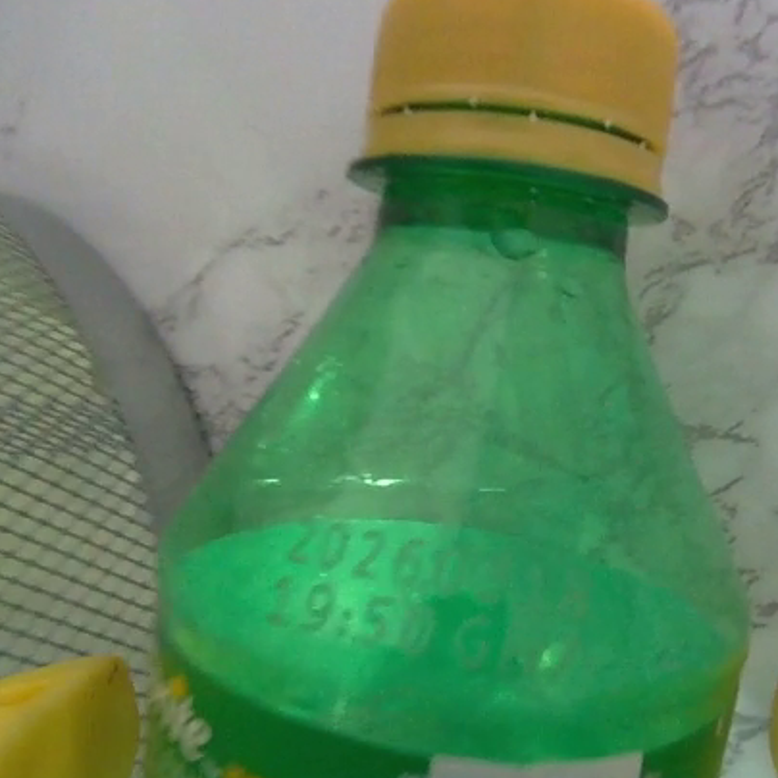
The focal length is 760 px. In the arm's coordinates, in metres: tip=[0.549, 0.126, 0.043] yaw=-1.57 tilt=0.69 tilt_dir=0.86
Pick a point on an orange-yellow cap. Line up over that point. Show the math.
Orange-yellow cap: at (522, 60)
Spot straight below the gripper: (455, 701)
Gap right in the picture ≈ 0.020 m
Gap up in the picture ≈ 0.066 m
Picture right, in the arm's axes = (cos(yaw), sin(yaw)) = (cos(-1.57), sin(-1.57)) = (0.001, -1.000)
Picture up, in the arm's axes = (-sin(yaw), cos(yaw)) = (1.000, 0.001)
Move = gap right * picture right + gap up * picture up = 0.020 * (0.001, -1.000) + 0.066 * (1.000, 0.001) = (0.066, -0.020) m
Goal = tip + move = (0.549, 0.126) + (0.066, -0.020) = (0.615, 0.106) m
Distance to move = sqrt(0.066^2 + (-0.020)^2) = 0.069 m
Lined up before moving (within 0.02 m)? 0.069 >= 0.02, so no
